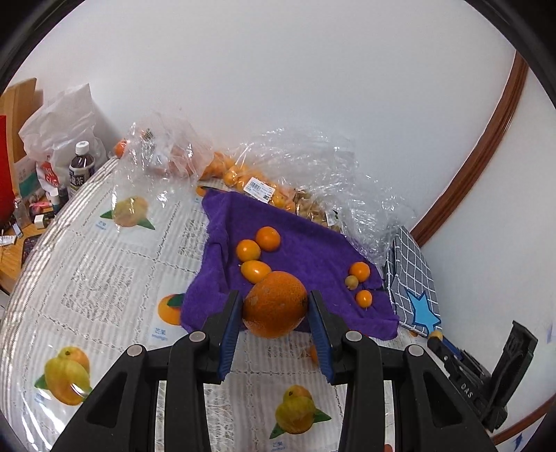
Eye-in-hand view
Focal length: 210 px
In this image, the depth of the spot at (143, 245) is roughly 24 cm.
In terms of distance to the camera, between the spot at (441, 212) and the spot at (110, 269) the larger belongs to the spot at (441, 212).
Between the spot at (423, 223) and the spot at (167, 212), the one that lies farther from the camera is the spot at (423, 223).
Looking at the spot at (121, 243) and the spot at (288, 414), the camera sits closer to the spot at (288, 414).
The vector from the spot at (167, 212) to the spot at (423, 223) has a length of 83 cm.
